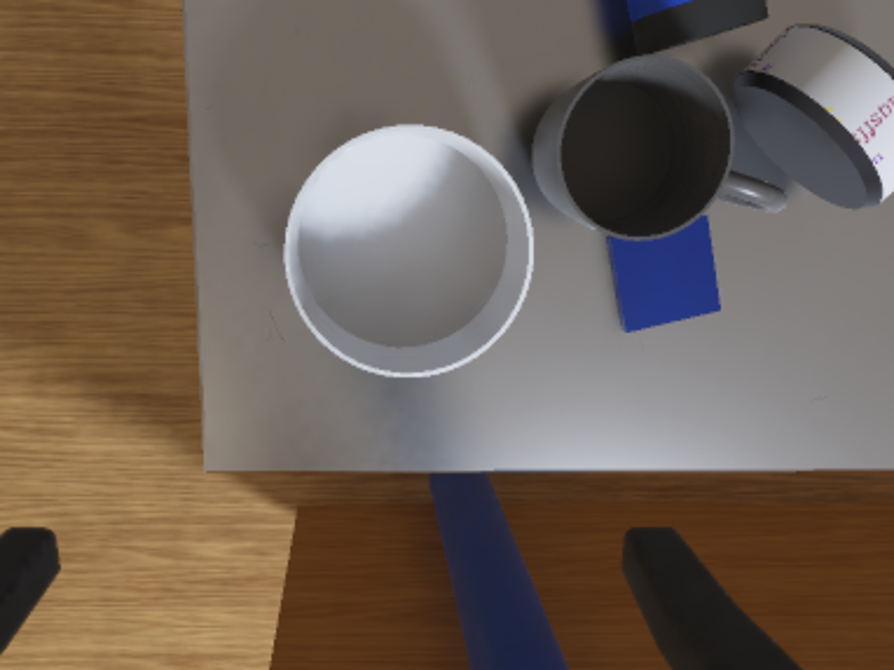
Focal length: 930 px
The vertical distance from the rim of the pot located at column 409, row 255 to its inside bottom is 0.060 metres.
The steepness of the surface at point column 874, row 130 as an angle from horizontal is 5 deg.
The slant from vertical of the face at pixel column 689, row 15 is 63 deg.
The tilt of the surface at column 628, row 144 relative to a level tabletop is 0 deg.
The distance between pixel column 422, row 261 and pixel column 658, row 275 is 0.119 metres.
